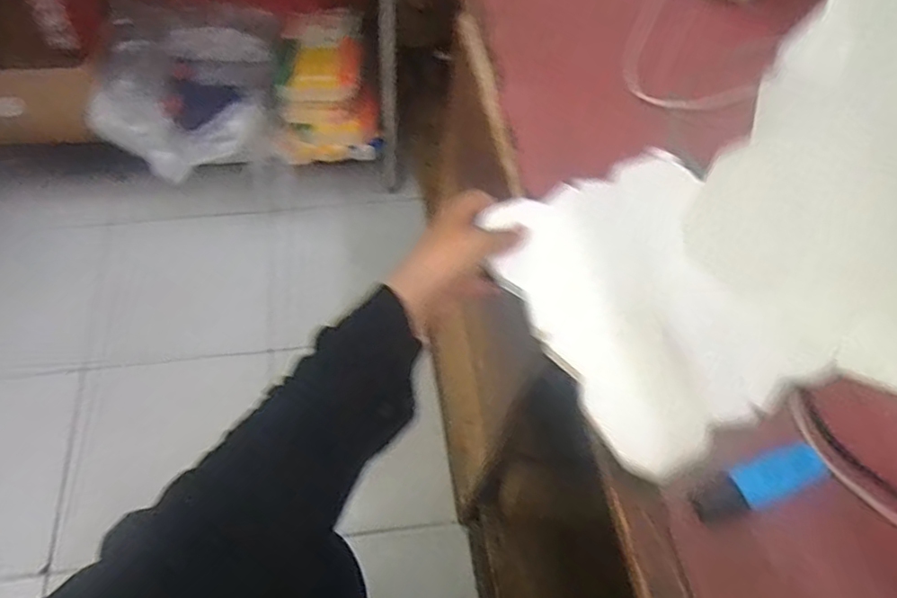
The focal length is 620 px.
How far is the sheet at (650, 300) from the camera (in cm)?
51.6
